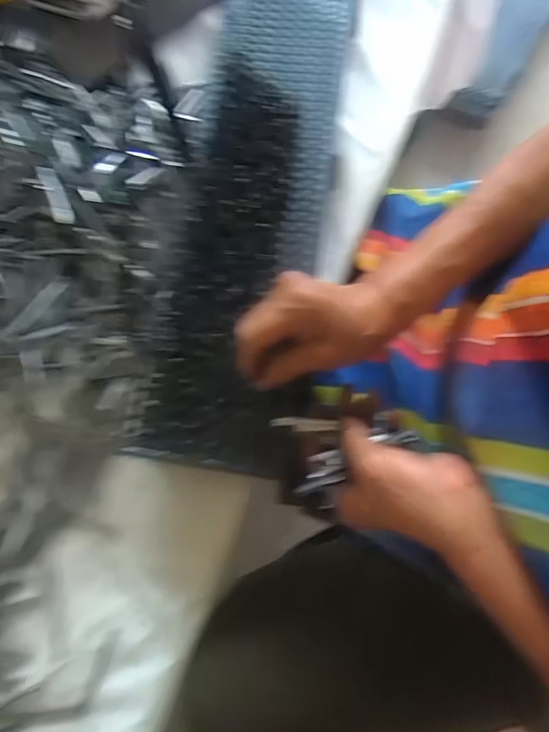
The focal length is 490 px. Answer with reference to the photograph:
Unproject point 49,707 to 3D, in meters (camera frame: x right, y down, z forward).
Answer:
(-0.185, 0.276, 0.450)

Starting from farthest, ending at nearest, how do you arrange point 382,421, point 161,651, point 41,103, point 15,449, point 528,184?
point 41,103 > point 15,449 > point 161,651 > point 382,421 > point 528,184

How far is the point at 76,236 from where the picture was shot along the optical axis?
515 mm

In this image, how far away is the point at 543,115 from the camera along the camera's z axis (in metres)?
1.24

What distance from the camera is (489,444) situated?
1.005 ft

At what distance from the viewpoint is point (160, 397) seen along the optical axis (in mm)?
415

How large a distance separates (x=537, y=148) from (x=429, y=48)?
0.45 meters

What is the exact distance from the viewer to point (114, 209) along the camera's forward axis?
51.6cm

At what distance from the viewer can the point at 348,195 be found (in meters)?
0.53

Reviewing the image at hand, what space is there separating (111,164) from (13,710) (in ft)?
1.67

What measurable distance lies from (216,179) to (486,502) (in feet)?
1.13

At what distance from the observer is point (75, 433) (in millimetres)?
491

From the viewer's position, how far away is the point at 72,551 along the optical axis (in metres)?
0.47

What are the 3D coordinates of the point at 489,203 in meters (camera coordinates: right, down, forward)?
(0.152, -0.116, 0.334)

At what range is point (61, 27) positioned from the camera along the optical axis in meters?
0.60

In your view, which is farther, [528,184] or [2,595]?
[2,595]

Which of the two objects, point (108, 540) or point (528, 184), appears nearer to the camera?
point (528, 184)

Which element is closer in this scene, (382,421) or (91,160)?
(382,421)

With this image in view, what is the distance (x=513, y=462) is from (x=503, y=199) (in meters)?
0.18

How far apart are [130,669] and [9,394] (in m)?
0.27

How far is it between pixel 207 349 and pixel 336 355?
0.12 meters

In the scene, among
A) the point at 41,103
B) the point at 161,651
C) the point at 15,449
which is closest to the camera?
the point at 161,651

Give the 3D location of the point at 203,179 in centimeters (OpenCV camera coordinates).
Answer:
(-6.8, -18.0, 45.5)
